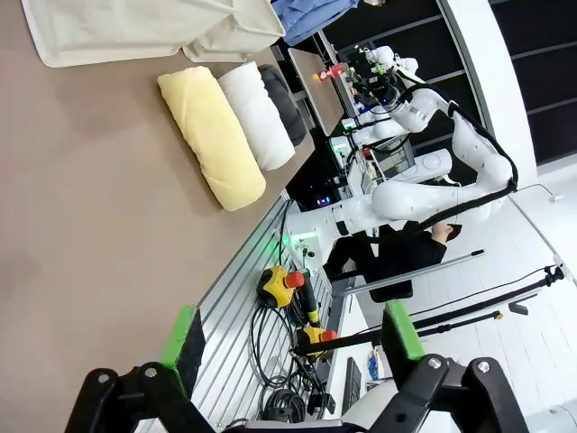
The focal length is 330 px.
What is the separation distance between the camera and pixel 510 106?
10.314 ft

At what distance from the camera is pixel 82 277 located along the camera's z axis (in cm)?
24.9

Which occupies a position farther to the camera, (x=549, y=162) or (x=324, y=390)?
(x=549, y=162)

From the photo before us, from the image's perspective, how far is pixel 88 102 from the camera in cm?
30.0

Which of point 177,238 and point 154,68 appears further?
point 154,68

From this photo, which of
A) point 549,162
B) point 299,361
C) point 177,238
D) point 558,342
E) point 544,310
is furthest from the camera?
point 549,162

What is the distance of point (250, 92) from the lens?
0.571 metres

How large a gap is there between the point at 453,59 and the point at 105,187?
4279mm

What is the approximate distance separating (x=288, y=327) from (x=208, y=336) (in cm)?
31.1

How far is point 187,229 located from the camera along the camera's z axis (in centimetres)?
40.4

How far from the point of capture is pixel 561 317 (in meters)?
1.863

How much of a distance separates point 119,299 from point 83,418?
0.236 meters

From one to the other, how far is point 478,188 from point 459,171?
12.862 ft

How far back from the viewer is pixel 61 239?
0.239m

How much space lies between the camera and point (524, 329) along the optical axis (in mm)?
2028

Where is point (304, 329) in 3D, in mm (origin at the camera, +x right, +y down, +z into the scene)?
(45, 300, 874)

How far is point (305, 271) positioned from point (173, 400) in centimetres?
84.7

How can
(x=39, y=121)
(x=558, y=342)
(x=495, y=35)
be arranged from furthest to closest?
(x=495, y=35) > (x=558, y=342) > (x=39, y=121)

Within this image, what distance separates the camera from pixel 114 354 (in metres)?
0.253

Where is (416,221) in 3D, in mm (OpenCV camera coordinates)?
(366, -1, 881)

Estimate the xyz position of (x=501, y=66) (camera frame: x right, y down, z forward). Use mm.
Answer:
(2545, -1851, 2995)

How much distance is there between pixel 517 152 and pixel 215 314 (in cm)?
418.7

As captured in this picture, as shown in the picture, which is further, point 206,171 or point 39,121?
point 206,171
